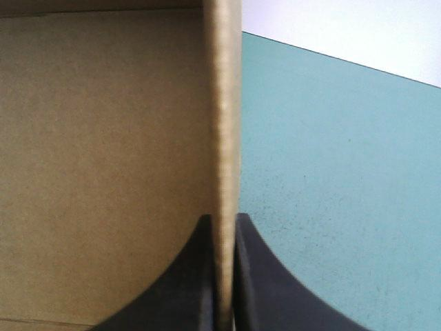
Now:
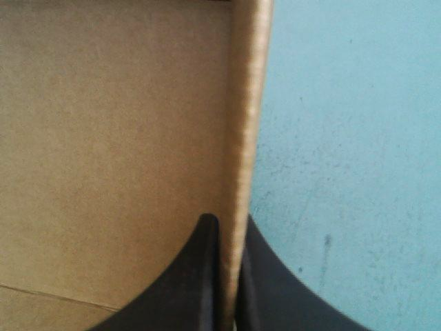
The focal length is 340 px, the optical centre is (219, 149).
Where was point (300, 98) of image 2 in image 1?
[294, 171]
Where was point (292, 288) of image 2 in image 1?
on the gripper
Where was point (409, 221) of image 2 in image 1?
[371, 283]
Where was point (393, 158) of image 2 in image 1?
[362, 230]
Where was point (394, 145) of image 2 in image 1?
[364, 220]
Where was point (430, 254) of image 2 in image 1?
[386, 315]
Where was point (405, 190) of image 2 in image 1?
[370, 258]
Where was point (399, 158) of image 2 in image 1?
[367, 231]
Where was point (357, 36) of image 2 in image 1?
[344, 132]
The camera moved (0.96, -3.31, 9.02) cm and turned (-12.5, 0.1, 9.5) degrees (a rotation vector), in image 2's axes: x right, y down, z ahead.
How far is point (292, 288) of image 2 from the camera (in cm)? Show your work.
In image 1: it moves with the camera, so can't triangulate
Depth by eye: about 7.5 cm
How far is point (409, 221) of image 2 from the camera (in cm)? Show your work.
In image 1: (371, 283)
Lens distortion: small
With the camera's turn undone = (371, 283) rotated by (12.5, -0.1, -9.5) degrees = (376, 178)
Disparity in y = 178 - 221 = -43 px
Pixels from centre = 178 - 149 = 29 px
Depth = (focal length * move down - pixels from centre * move ahead) / disparity = (340 * (-3.31) - 29 * 9.02) / (-43) = (-1125.4 - 261.58) / (-43) = -1386.98 / (-43) = 32.3 cm
